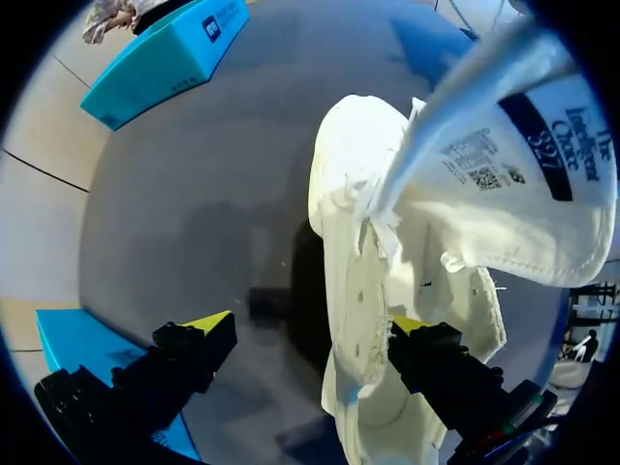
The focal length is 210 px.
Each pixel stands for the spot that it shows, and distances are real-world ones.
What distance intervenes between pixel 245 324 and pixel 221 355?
0.089 metres

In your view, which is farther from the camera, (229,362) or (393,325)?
(229,362)

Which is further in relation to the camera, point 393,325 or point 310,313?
point 310,313

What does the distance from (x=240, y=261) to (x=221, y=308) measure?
0.050 metres

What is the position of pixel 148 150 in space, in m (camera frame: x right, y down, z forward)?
(-0.245, -0.134, 0.224)

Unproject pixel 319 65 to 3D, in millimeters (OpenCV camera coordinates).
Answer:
(16, -241, 212)

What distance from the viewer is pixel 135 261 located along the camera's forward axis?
19.4 centimetres

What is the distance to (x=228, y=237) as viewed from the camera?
18.3cm

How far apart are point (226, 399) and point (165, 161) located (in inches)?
11.83

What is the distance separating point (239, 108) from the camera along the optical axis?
0.211m

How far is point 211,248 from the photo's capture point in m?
0.183

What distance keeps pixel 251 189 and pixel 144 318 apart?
0.209 m

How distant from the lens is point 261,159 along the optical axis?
0.193 meters

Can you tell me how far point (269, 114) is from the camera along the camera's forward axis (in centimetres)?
20.3

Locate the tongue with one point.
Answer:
(523, 194)

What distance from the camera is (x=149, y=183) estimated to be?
0.690 ft

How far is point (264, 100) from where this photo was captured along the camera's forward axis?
0.684 feet

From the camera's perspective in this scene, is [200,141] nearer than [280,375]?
No
